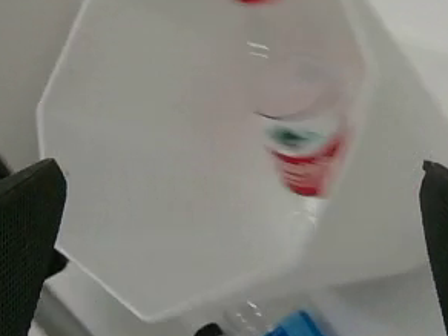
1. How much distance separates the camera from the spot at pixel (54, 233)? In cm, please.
About 15 cm from the camera.
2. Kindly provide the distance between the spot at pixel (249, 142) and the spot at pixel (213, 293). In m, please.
Just about 0.23 m.
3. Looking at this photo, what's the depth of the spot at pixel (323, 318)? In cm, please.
It's about 55 cm away.
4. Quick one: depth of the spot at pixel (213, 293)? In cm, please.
The spot at pixel (213, 293) sits about 28 cm away.
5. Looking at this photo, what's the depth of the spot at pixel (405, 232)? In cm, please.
40 cm from the camera.
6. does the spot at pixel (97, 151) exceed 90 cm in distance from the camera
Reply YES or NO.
NO
